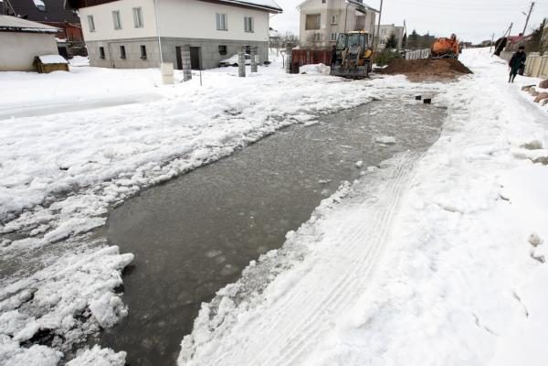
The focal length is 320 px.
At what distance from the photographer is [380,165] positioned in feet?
19.1

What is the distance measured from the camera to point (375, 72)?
76.8 ft

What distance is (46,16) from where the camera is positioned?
3734cm

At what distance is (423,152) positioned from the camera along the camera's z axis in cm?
650

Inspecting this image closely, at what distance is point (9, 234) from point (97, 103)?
7713mm

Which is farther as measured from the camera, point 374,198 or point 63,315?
point 374,198

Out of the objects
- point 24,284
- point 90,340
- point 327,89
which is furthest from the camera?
point 327,89

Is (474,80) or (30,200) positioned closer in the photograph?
(30,200)

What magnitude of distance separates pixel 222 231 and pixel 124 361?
5.71 feet

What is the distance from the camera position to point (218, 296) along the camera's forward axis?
2771 millimetres

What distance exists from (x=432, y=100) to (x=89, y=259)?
13512 mm

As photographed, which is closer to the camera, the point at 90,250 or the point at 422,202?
the point at 90,250

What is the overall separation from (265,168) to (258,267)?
282 cm

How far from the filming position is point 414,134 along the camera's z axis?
7.99m

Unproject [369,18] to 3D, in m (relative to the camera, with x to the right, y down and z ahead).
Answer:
(13.20, -22.68, 43.66)

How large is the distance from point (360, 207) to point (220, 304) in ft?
7.67

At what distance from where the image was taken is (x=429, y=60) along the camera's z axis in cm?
2311

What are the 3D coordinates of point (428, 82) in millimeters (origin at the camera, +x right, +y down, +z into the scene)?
(9007, -5819, 18359)

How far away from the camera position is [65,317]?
250 cm

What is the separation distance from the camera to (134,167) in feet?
18.0

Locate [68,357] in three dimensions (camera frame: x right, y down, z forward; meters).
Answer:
(-1.46, 1.23, 2.24)

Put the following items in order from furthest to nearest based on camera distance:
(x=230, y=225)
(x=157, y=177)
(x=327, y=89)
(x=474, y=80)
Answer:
(x=474, y=80), (x=327, y=89), (x=157, y=177), (x=230, y=225)

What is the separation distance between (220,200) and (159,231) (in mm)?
1016
